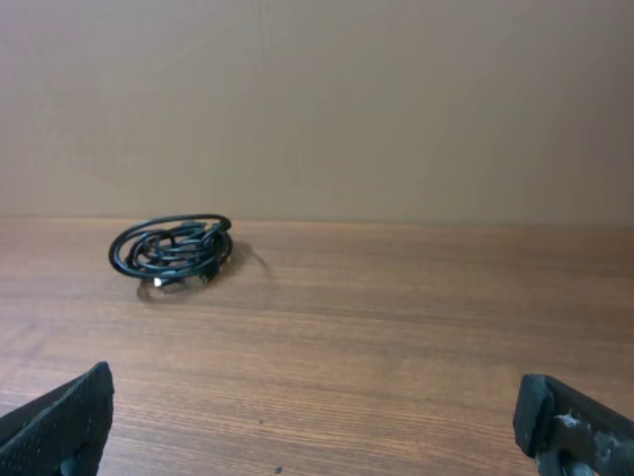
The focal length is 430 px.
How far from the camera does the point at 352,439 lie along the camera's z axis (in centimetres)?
30.0

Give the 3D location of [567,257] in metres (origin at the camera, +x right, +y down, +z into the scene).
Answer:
(0.298, 0.023, 0.504)

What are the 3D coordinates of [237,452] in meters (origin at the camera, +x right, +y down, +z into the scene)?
(-0.055, 0.149, 0.297)

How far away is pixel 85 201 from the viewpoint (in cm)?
72.3

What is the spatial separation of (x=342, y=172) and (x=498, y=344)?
0.327 m

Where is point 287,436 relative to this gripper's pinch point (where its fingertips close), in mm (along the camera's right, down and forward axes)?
(-22, 108, 211)

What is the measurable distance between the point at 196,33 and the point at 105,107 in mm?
189

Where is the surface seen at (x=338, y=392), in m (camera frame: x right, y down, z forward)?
(0.018, 0.122, 0.340)

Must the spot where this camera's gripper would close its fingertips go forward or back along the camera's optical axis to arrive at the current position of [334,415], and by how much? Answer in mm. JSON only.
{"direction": "forward", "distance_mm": 224}

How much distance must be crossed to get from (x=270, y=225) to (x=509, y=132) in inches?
13.88

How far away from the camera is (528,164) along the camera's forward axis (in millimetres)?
559

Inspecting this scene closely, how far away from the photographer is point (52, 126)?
67.3 cm

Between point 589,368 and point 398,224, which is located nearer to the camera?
point 589,368

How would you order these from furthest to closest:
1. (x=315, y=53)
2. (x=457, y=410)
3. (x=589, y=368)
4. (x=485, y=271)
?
(x=315, y=53), (x=485, y=271), (x=589, y=368), (x=457, y=410)

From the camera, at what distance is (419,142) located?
57.4cm

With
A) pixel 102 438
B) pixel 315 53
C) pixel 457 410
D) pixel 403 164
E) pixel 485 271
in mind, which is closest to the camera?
pixel 102 438

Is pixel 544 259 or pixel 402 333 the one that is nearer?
pixel 402 333

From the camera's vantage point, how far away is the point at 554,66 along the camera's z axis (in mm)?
506

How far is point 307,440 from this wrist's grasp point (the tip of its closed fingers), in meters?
0.233

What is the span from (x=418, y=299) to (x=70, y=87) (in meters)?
0.588

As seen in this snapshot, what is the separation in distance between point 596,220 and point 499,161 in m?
0.156

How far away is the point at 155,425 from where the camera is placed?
32.3 centimetres

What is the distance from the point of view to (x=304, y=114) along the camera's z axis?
589 mm

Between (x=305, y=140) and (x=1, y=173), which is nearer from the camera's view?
(x=305, y=140)

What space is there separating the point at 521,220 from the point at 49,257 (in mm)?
662

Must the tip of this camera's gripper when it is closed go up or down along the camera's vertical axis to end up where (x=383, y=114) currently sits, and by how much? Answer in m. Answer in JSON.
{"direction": "up", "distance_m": 0.199}

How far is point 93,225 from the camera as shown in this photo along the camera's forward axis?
69.5 centimetres
